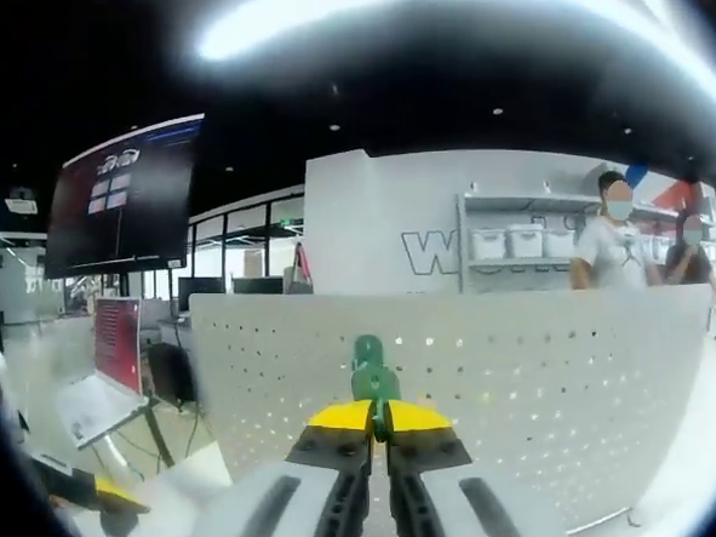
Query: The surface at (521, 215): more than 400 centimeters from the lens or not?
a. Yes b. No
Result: b
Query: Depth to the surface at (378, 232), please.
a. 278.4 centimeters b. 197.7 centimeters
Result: a
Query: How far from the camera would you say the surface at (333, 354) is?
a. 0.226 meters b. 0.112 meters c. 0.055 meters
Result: a
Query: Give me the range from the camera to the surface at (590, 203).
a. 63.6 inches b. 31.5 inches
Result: a
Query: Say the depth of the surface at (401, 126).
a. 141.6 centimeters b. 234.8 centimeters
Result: b
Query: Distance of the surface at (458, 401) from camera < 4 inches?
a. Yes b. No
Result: b
